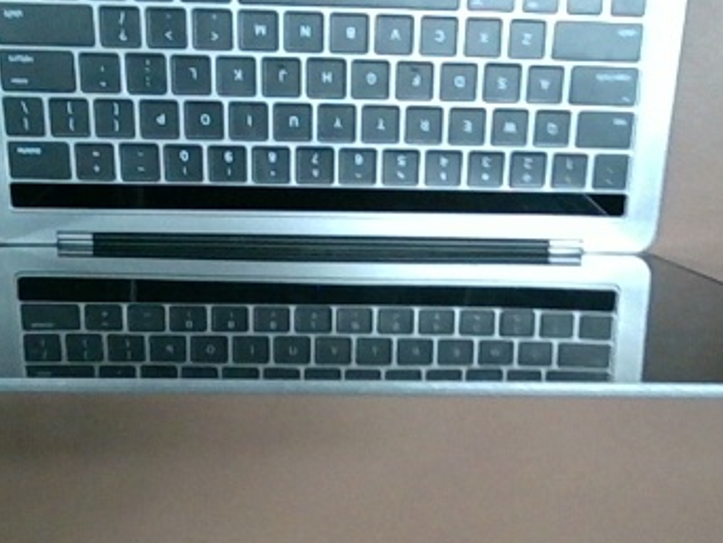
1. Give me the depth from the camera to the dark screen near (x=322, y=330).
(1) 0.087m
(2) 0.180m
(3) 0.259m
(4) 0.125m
3
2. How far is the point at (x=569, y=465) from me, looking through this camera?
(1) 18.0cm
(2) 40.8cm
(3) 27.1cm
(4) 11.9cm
2
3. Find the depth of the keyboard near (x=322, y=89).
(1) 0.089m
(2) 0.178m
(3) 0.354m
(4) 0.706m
3
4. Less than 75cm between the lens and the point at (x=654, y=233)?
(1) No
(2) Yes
2
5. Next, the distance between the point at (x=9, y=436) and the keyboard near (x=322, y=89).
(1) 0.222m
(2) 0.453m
1
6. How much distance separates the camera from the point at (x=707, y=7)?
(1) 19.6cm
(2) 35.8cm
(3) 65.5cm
2
